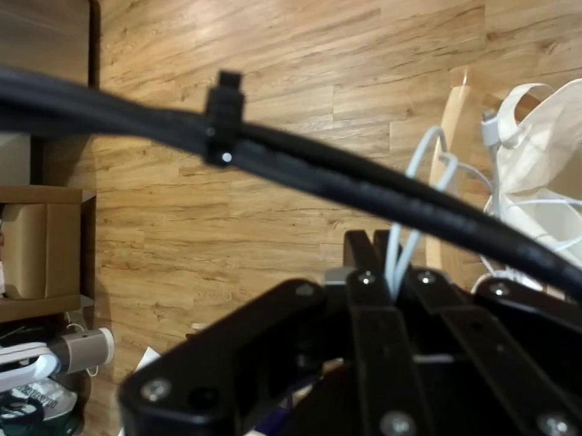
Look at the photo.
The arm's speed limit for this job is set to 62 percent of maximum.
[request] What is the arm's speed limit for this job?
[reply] 62 percent of maximum.
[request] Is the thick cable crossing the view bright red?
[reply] No, the cable is black.
[request] Tell me the distance from the viewpoint to the spot at (x=91, y=63). I need it in metres. Round it. Just the number.
[reply] 3.3
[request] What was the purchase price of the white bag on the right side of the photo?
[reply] The photo cannot show its price.
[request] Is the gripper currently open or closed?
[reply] That cannot be clearly determined from this view.
[request] Which is the closer of the two, the spot @ (x=506, y=109) or the spot at (x=566, y=398)?
[reply] spot at (x=566, y=398)
